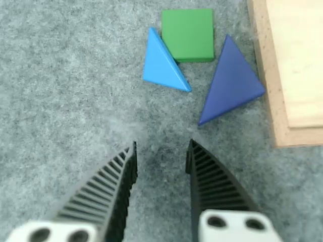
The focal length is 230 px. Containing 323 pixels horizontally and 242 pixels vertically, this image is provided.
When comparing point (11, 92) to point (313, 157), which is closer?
point (313, 157)

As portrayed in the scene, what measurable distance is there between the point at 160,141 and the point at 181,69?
0.05 metres

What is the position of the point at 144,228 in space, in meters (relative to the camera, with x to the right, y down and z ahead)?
(-0.010, 0.064, 0.140)

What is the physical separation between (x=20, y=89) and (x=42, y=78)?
0.02m

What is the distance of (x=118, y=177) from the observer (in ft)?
0.34

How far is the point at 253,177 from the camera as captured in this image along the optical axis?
144 millimetres

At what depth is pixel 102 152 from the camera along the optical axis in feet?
0.50

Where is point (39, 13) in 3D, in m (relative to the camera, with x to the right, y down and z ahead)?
(-0.096, -0.087, 0.181)

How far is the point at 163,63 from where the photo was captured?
0.15 m

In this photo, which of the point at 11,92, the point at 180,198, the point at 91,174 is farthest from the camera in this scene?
the point at 11,92

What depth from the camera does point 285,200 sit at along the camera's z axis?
0.14m

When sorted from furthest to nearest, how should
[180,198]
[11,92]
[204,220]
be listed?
1. [11,92]
2. [180,198]
3. [204,220]

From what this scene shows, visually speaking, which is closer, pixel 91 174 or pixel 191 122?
pixel 91 174

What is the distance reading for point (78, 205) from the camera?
0.09 metres

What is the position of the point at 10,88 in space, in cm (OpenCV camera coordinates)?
(-11.2, -2.6, 17.0)

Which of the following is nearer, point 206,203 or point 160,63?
point 206,203

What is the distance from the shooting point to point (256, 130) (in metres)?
0.15

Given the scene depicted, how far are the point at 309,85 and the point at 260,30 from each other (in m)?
0.05

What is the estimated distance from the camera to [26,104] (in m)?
0.17

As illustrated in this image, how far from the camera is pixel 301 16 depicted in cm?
15.8

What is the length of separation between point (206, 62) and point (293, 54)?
5.7 centimetres

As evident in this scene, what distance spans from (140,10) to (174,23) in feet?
0.11
